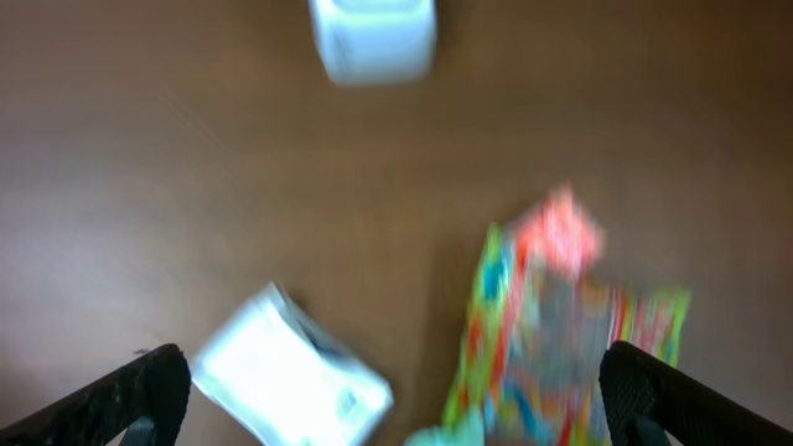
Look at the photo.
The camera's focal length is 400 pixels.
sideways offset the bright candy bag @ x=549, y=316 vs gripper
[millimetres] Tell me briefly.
107mm to the right.
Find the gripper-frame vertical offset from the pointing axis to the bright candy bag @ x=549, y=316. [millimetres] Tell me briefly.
Go 110mm down.
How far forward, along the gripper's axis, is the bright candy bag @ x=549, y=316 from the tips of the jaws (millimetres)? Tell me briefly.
Roughly 153mm.
